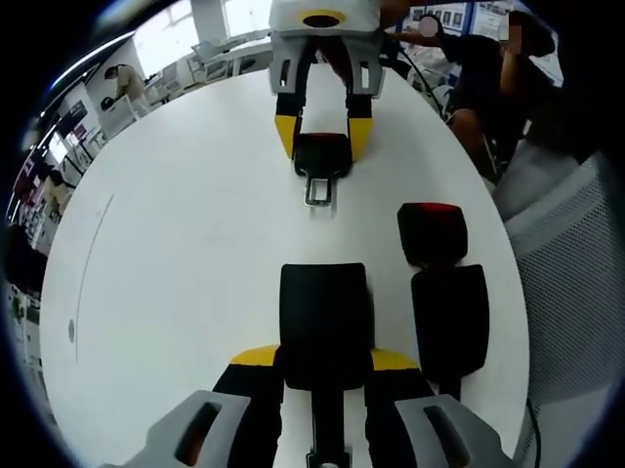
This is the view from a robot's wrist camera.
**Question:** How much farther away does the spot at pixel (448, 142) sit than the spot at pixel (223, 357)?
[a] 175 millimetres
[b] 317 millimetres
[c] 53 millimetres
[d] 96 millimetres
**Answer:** [d] 96 millimetres

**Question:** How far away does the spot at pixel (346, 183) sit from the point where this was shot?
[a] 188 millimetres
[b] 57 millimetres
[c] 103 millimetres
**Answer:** [a] 188 millimetres

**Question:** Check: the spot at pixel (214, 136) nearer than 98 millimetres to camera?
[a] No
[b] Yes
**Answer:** [a] No

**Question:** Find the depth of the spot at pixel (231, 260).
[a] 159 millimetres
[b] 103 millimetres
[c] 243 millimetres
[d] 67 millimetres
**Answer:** [a] 159 millimetres

